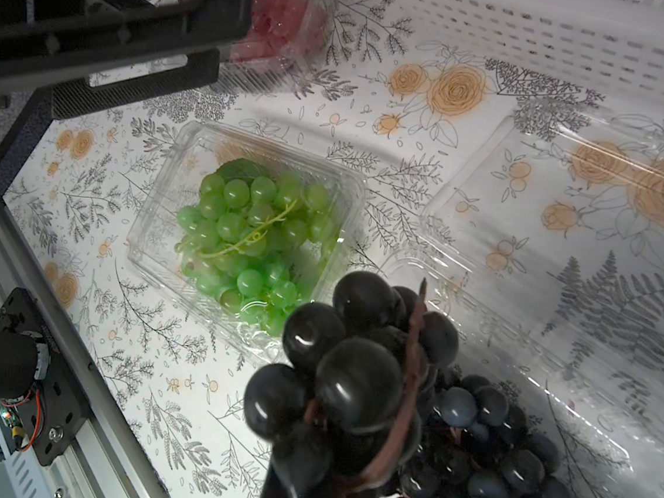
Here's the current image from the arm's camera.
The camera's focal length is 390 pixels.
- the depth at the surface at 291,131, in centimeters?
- about 35.0 centimeters
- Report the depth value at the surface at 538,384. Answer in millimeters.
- about 244 millimeters
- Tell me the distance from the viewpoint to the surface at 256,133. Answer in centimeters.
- about 36.3 centimeters
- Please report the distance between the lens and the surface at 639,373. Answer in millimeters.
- about 231 millimeters
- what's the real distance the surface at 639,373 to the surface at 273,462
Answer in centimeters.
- about 23.4 centimeters
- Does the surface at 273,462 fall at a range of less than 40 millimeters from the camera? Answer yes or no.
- no
